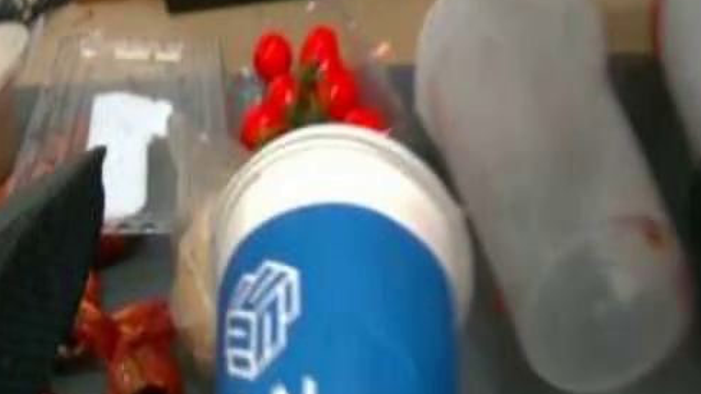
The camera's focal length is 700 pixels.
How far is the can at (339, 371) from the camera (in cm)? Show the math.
Real size ≈ 6.7 cm
Opposite edges: (216, 370), (455, 373)
Size in the image = √((455 - 216)² + (373 - 370)²) = 239 px
Depth = focal length · real size / size in the image = 700 · 6.7 / 239 = 19.6 cm
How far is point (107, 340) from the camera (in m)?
0.295
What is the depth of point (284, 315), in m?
0.188
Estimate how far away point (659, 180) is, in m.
0.335
